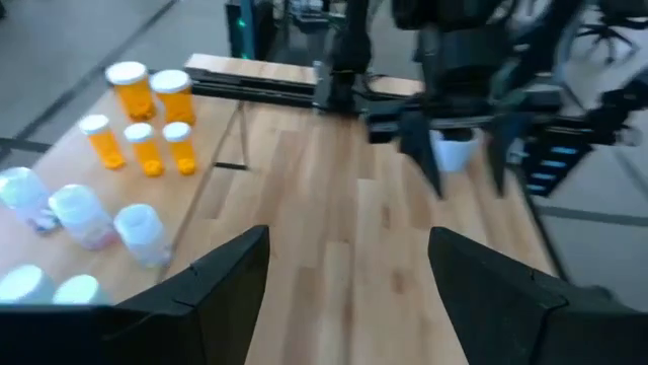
Quick check: is the orange bottle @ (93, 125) left or right of the hand in the frame?
A: left
B: right
A: left
Would reaching the white cap @ (125, 72) require the gripper fingertips to move farther than 40 inches in a straight line?
A: No
B: Yes
A: No
would the gripper's fingertips end up short of the orange bottle after going 6 inches forward?
A: No
B: Yes
B: Yes
